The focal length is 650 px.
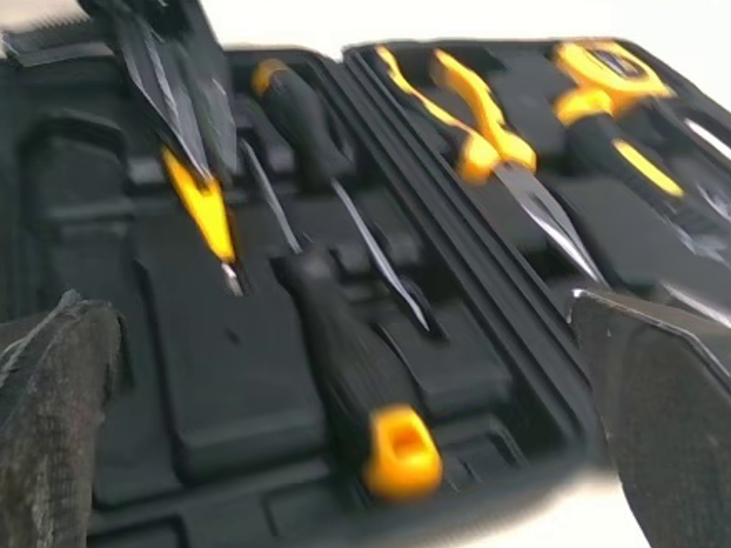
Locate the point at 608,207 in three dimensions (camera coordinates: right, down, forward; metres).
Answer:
(0.096, -0.027, 0.268)

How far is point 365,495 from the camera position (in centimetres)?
17.6

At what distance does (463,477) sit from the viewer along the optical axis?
19.0cm

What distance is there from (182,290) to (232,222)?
3.9 cm

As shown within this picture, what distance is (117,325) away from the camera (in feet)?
0.34

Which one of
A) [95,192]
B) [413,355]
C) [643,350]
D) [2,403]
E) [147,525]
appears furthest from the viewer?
[95,192]

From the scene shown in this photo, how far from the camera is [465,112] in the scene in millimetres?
309

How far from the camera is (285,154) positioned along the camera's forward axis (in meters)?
0.27

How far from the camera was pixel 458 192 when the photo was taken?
0.831 ft

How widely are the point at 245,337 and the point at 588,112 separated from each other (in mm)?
211

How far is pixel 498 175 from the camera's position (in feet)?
0.90

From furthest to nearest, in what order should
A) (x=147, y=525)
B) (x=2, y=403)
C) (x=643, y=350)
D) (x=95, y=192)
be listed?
(x=95, y=192), (x=147, y=525), (x=643, y=350), (x=2, y=403)

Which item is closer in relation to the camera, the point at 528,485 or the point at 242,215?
the point at 528,485

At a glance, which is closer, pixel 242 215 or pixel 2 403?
pixel 2 403

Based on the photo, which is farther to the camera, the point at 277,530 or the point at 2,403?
the point at 277,530

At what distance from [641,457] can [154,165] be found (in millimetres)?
205

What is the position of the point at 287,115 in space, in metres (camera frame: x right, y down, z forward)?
(-0.034, -0.068, 0.278)

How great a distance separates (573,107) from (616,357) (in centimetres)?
25.5

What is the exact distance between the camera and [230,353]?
0.19 m

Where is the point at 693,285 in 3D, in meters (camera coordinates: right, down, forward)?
(0.116, 0.004, 0.244)

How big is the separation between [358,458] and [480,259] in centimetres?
8.7

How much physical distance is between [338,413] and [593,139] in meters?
0.19

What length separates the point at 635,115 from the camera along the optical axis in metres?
0.34
